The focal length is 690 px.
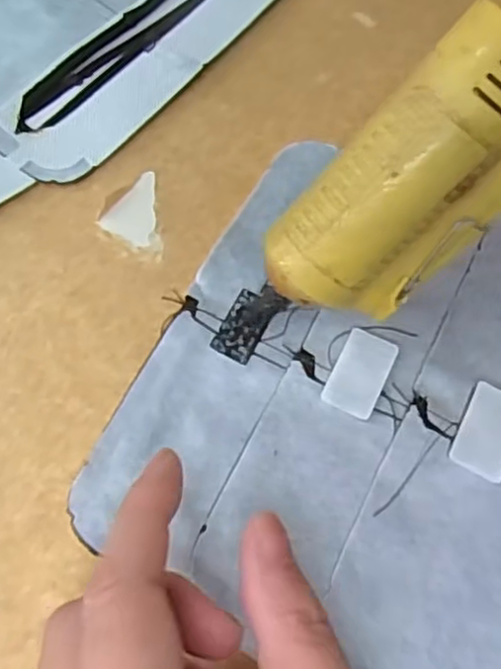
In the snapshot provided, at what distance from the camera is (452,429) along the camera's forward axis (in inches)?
10.15

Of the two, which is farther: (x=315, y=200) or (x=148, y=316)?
(x=148, y=316)

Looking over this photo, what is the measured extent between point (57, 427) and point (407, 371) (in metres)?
0.132

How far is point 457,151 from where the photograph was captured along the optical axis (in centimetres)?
21.1

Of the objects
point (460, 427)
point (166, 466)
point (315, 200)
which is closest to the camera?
point (166, 466)

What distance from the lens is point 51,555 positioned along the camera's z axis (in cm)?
23.9

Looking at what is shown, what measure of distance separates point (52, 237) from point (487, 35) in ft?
0.593

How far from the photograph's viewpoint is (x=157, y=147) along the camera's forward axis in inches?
12.05

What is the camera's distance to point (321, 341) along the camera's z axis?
0.900 ft

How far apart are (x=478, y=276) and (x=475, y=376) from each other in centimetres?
4.5

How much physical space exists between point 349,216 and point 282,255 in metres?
0.027

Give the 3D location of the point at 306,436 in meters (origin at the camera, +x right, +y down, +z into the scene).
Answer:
(0.020, 0.036, 0.258)

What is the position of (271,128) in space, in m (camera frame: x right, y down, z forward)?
(0.009, -0.096, 0.314)

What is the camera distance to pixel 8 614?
0.759ft

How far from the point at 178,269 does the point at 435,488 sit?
4.99 inches

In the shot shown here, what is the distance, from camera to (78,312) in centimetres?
27.3

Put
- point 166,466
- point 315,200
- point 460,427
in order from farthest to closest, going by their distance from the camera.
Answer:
point 460,427, point 315,200, point 166,466

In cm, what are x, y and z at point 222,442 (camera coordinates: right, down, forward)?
(-1.1, 3.8, 25.9)

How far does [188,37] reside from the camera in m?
0.322

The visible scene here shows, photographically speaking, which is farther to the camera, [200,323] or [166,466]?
[200,323]

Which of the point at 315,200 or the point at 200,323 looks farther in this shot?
the point at 200,323

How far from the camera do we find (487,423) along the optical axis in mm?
257
